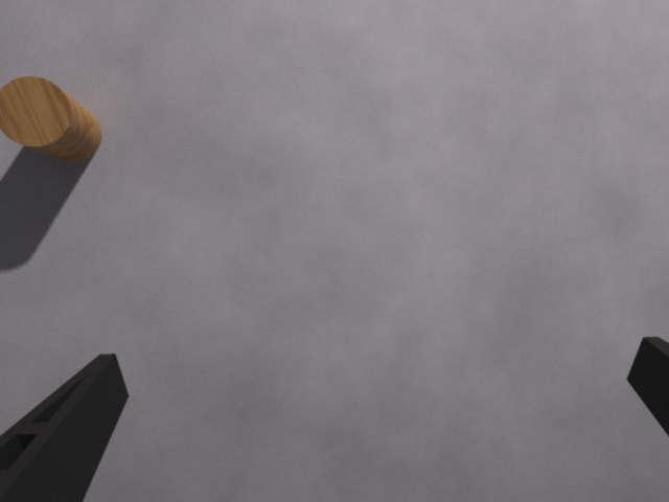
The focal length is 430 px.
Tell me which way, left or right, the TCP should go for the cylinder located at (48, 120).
I'd say left.
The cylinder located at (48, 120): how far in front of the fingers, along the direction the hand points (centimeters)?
The cylinder located at (48, 120): 10.0 centimeters.
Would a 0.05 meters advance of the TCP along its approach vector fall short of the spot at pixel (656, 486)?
yes
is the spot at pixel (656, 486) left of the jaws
no
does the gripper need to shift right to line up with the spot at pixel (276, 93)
no
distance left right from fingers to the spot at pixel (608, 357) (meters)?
For the spot at pixel (608, 357): 0.146 meters right.
